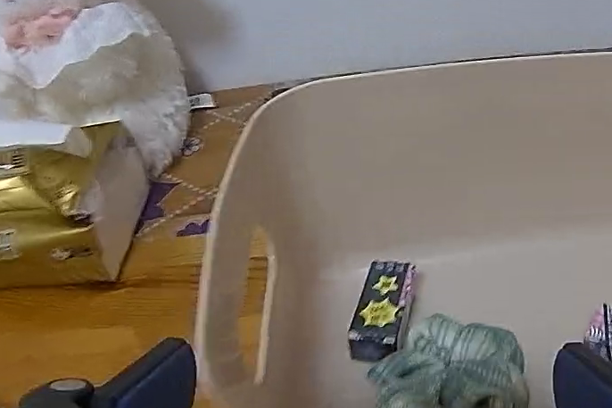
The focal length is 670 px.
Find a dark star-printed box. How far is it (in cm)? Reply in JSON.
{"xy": [381, 307], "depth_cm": 32.4}
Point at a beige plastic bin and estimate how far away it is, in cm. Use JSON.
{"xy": [555, 145], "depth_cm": 33.8}
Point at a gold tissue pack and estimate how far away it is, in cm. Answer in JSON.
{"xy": [28, 216], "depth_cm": 37.1}
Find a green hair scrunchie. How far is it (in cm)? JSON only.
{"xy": [452, 386], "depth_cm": 27.2}
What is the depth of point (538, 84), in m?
0.320
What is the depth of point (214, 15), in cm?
54.5
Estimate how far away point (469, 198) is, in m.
0.352
